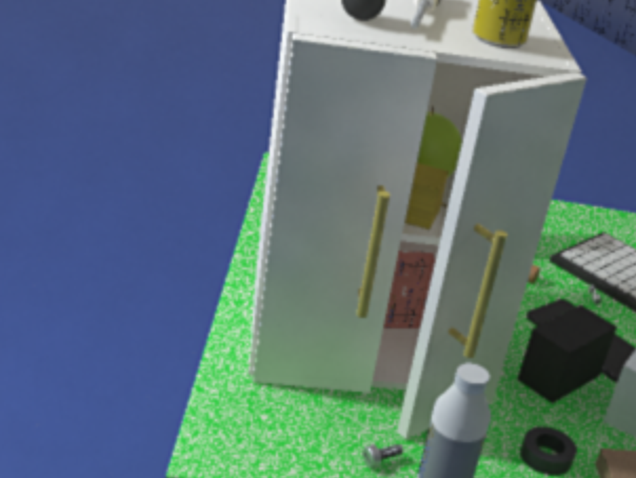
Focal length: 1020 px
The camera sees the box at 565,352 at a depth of one hundred eleven centimetres.
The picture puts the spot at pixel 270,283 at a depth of one hundred four centimetres.
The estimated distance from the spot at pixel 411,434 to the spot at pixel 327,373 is eleven centimetres.
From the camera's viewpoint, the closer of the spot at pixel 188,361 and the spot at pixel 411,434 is the spot at pixel 411,434.
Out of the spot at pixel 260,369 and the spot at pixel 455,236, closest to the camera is the spot at pixel 455,236.
